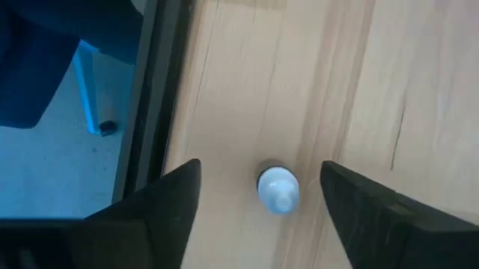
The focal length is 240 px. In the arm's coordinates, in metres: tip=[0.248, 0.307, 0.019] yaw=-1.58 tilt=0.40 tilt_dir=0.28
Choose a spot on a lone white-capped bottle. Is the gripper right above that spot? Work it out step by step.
Lone white-capped bottle: at (278, 190)
Spot straight below the gripper: (263, 169)
Gap right in the picture ~ 0.007 m
Gap up in the picture ~ -0.006 m
Picture right, in the arm's axes = (cos(yaw), sin(yaw)) = (cos(-1.58), sin(-1.58)) = (-0.009, -1.000)
Picture up, in the arm's axes = (-sin(yaw), cos(yaw)) = (1.000, -0.009)
Move = gap right * picture right + gap up * picture up = 0.007 * (-0.009, -1.000) + (-0.006) * (1.000, -0.009) = (-0.006, -0.007) m
New position = tip + move = (0.248, 0.307) + (-0.006, -0.007) = (0.242, 0.300) m
Distance to move = sqrt((-0.006)**2 + (-0.007)**2) = 0.009 m
Lined up (within 0.02 m)? 0.009 < 0.02, so yes
